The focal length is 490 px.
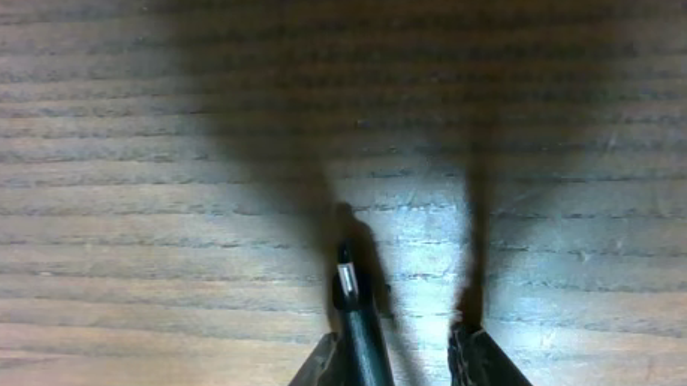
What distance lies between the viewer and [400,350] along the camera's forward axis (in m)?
0.10

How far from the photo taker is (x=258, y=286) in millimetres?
92

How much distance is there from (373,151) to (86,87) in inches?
1.58

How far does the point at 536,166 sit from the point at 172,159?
54 millimetres

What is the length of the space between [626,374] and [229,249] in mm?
83

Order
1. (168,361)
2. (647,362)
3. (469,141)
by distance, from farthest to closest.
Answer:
(168,361), (647,362), (469,141)

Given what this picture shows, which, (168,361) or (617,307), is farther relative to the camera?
(168,361)

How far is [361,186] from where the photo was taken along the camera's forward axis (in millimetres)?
73

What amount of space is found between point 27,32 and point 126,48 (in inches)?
0.50

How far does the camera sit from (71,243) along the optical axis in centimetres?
9.1

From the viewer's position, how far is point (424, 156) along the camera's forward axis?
6.9cm

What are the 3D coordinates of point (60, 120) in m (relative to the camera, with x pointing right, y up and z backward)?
(-0.040, 0.010, -0.074)

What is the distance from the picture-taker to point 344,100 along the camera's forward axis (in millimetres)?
65

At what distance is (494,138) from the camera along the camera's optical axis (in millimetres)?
65

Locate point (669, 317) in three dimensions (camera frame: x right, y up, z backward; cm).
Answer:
(6.0, -2.3, -8.3)

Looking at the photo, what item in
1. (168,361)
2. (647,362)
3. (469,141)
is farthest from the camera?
(168,361)

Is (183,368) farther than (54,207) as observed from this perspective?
Yes

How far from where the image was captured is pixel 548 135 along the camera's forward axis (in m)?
0.06

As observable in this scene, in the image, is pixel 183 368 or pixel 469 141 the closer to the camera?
pixel 469 141

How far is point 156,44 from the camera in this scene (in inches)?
2.51

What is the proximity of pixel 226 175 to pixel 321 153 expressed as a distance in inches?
0.61

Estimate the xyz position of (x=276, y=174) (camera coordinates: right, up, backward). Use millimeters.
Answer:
(-10, 3, -74)

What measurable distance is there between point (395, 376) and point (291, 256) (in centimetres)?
4.0
